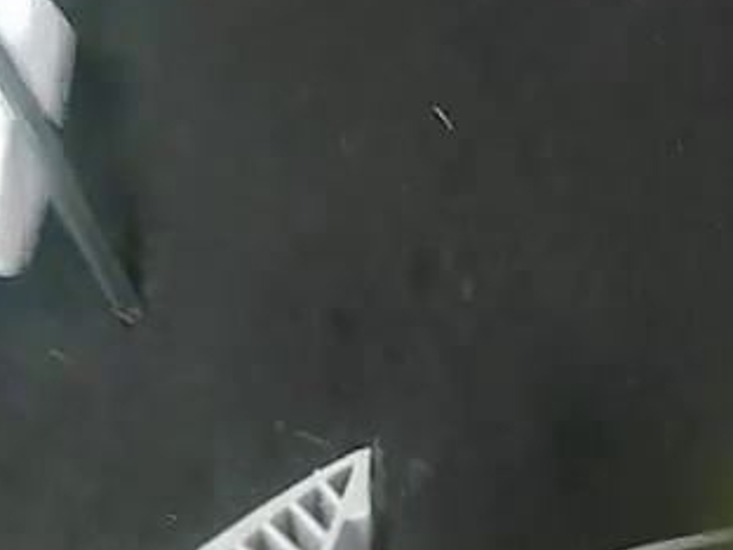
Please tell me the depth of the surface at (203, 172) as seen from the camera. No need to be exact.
19cm.

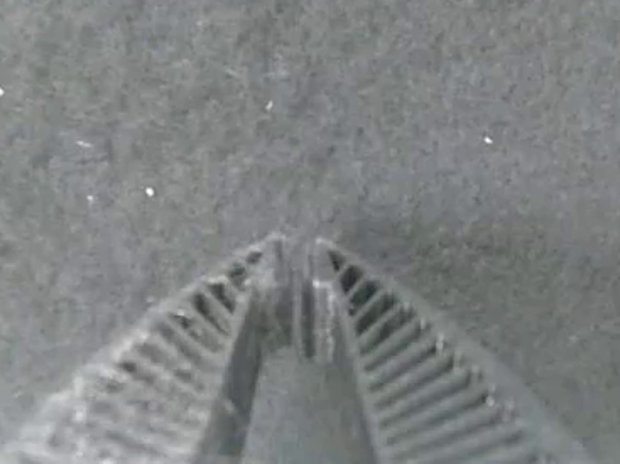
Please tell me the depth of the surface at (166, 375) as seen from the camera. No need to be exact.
11cm.

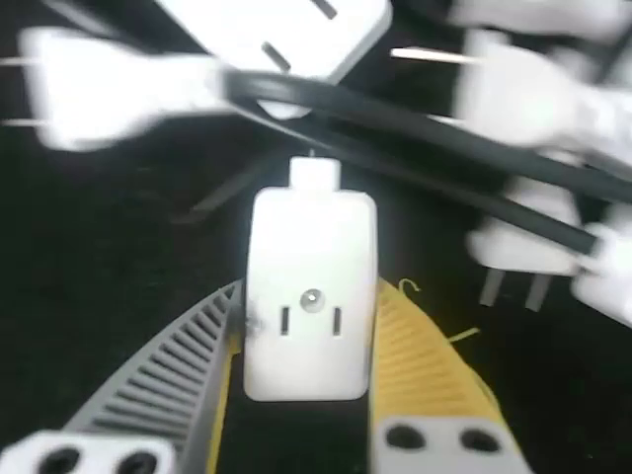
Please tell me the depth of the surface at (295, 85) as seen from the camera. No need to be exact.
11cm.

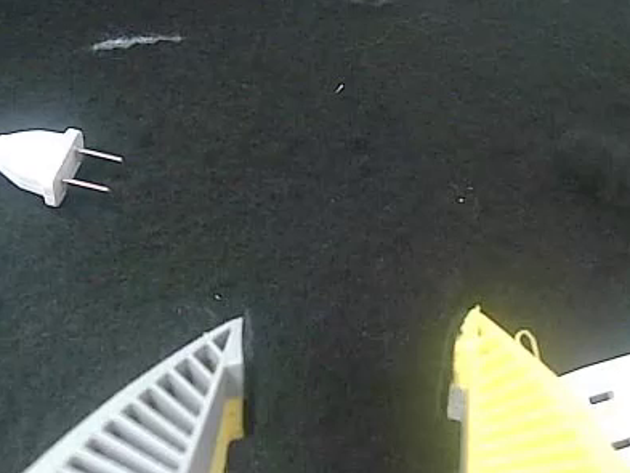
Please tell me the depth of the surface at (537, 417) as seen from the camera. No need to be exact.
11cm.

